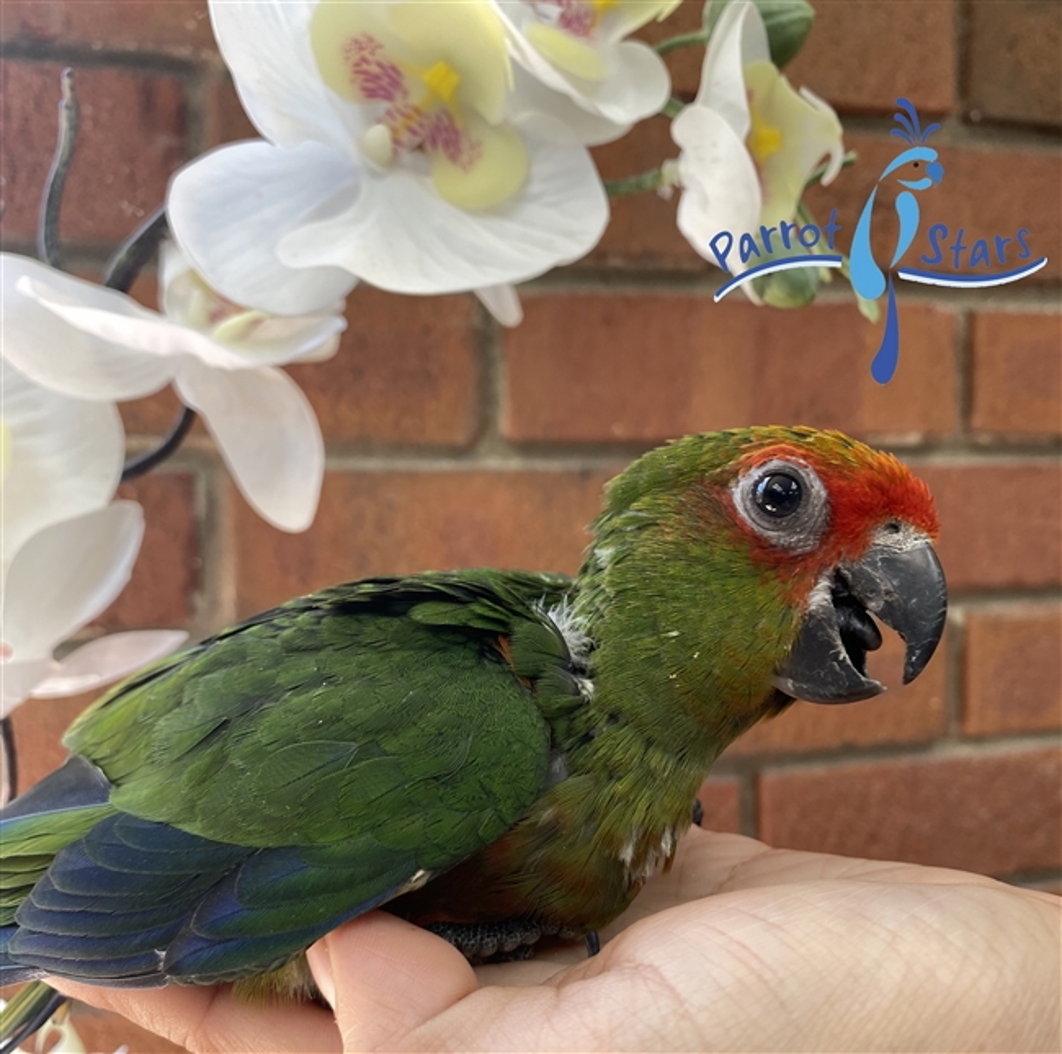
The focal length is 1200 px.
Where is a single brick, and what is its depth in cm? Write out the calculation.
Location: (716, 368)
Edges: (507, 365), (954, 375)
Size in pixels = sqrt((954 - 507)^2 + (375 - 365)^2) = 447 px
Real size: about 21.5 cm
Depth = focal length * real size / size in pixels = 1200 * 21.5 / 447 = 57.7 cm
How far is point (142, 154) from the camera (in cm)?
51.6
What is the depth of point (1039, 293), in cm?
57.3
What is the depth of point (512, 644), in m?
0.41
